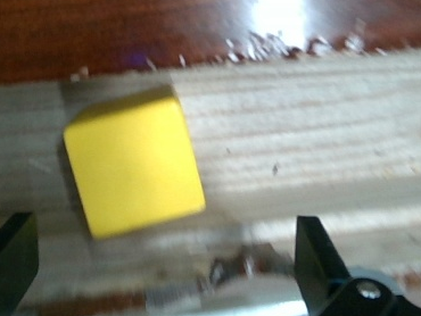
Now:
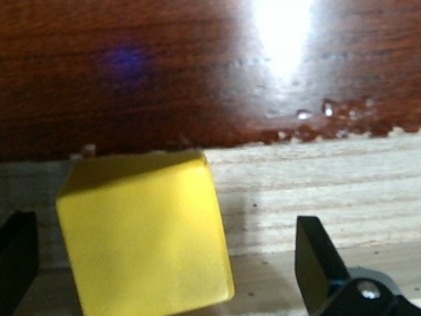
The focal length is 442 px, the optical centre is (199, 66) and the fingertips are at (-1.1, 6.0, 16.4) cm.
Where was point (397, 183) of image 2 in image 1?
[348, 130]
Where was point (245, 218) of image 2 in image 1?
[220, 162]
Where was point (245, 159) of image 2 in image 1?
[218, 111]
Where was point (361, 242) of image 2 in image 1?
[320, 180]
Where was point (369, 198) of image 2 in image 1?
[324, 142]
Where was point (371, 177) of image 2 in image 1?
[325, 125]
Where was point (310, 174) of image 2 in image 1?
[272, 123]
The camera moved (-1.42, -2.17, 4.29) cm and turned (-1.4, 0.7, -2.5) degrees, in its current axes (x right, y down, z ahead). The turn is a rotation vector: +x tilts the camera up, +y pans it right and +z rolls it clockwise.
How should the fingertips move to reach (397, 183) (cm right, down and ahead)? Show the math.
In image 1: (348, 130)
Lens distortion: small
Corrected for the turn = (348, 130) rotated by (1.4, -0.7, 2.5) degrees = (339, 125)
Parallax in x = 339 - 397 = -58 px
Pixels from centre = 339 - 199 = 140 px
Depth = (focal length * move right - pixels from centre * move ahead) / parallax = (442 * (-1.42) - 140 * 4.29) / (-58) = (-627.64 - 600.6) / (-58) = -1228.24 / (-58) = 21.2 cm
Right of the camera = (x - centre x) * depth / focal length = (397 - 199) * 21.2 / 442 = 9.5 cm
Down from the camera = (y - centre y) * depth / focal length = (183 - 66) * 21.2 / 442 = 5.6 cm
From the fingertips = (right, down, depth) - fingertips = (9.5, 5.6, 21.2) - (-1.1, 6.0, 16.4) = (10.6, -0.4, 4.8) cm
Between the fingers? no
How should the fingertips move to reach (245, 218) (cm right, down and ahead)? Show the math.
In image 1: (220, 162)
Lens distortion: small
Corrected for the turn = (220, 162) rotated by (1.4, -0.7, 2.5) degrees = (211, 151)
Parallax in y = 151 - 218 = -67 px
Pixels from centre = 151 - 66 = 85 px
Depth = (focal length * move down - pixels from centre * move ahead) / parallax = (442 * (-2.17) - 85 * 4.29) / (-67) = (-959.14 - 364.65) / (-67) = -1323.79 / (-67) = 19.8 cm
Right of the camera = (x - centre x) * depth / focal length = (245 - 199) * 19.8 / 442 = 2.1 cm
Down from the camera = (y - centre y) * depth / focal length = (218 - 66) * 19.8 / 442 = 6.8 cm
From the fingertips = (right, down, depth) - fingertips = (2.1, 6.8, 19.8) - (-1.1, 6.0, 16.4) = (3.2, 0.8, 3.4) cm
Between the fingers? no
